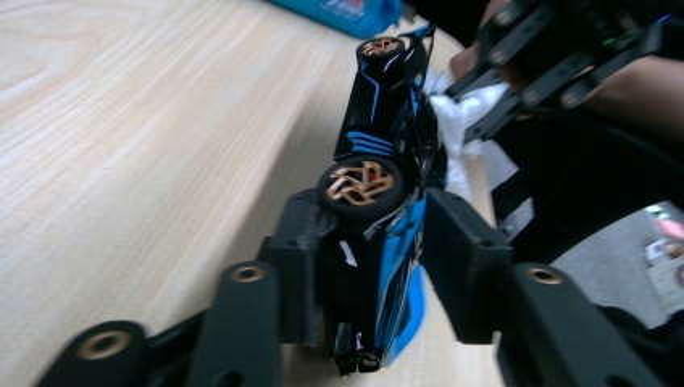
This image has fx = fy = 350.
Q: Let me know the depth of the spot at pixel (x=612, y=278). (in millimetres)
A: Approximately 1532 millimetres.
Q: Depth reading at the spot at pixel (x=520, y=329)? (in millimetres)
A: Approximately 61 millimetres.
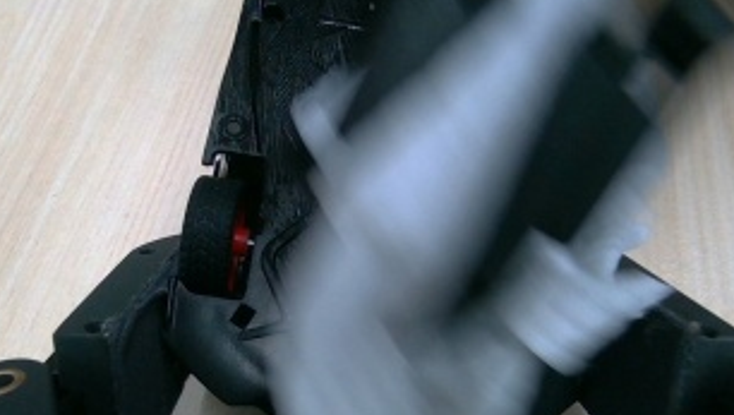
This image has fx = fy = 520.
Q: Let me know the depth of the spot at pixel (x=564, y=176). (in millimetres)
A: Approximately 52 millimetres.
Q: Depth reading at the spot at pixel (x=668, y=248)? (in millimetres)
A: Approximately 121 millimetres.
